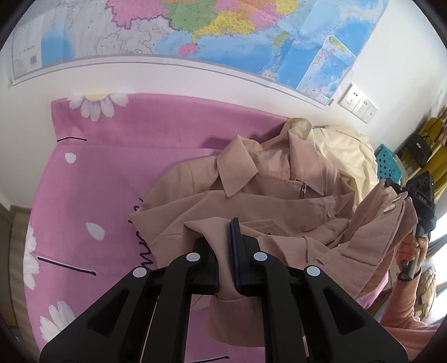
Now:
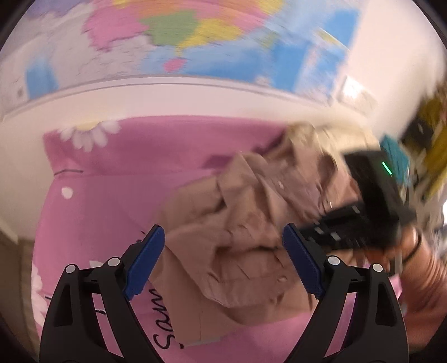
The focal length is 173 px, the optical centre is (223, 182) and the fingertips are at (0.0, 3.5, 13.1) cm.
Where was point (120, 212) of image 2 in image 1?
[120, 179]
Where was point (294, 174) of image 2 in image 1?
[286, 164]
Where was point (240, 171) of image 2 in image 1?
[238, 154]
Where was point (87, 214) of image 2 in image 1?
[87, 178]
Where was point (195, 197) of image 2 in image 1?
[194, 173]
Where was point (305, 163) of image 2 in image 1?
[298, 155]
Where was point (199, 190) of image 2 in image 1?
[198, 167]
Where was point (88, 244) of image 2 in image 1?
[86, 207]
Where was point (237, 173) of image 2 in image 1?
[235, 156]
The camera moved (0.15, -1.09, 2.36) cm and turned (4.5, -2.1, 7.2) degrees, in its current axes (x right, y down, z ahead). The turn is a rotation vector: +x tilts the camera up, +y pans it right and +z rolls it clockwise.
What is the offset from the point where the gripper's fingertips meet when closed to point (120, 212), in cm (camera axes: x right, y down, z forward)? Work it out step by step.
Match in image 1: (120, 179)
Lens distortion: too large to triangulate
Depth ≈ 24.0 cm
Right of the camera ≈ -16.6 cm
Down from the camera ≈ 4.9 cm
Offset = (right, down, depth) - fingertips = (-16.6, 4.9, 24.0) - (0.0, 3.5, 13.1) = (-16.6, 1.4, 10.9) cm
Between the fingers? no
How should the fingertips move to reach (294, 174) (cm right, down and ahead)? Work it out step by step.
Match in image 1: (286, 164)
Lens distortion: small
With the camera's turn undone = (286, 164) rotated by (-4.5, 2.1, -7.2) degrees = (291, 169)
Parallax in y = 169 - 174 = -5 px, too small to triangulate
Depth ≈ 30.5 cm
Right of the camera ≈ 13.4 cm
Down from the camera ≈ -1.4 cm
Offset = (right, down, depth) - fingertips = (13.4, -1.4, 30.5) - (0.0, 3.5, 13.1) = (13.4, -4.9, 17.4) cm
Between the fingers? no
